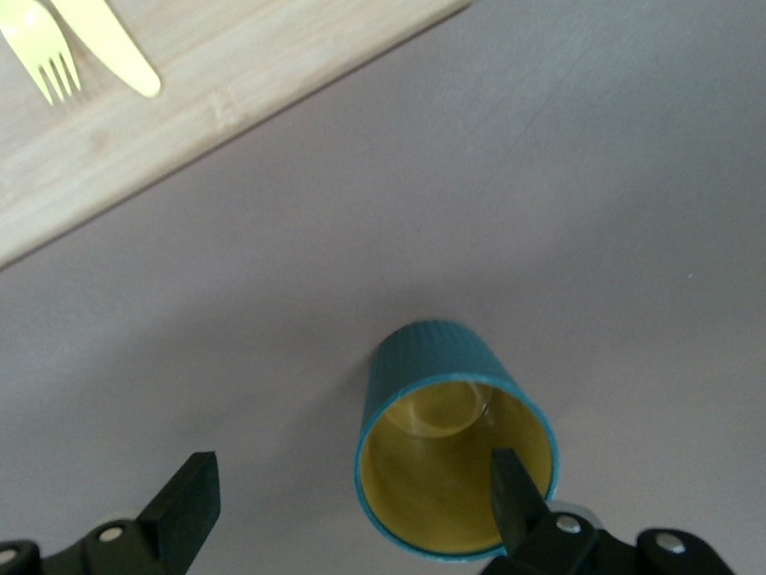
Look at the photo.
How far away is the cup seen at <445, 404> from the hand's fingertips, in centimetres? 11.3 cm
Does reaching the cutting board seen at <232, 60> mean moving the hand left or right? left
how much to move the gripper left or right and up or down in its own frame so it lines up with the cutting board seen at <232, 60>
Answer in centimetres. 6.4 cm to the left; 16.4 cm up
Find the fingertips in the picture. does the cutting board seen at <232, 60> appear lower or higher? higher
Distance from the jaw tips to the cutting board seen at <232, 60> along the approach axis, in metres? 0.084 m
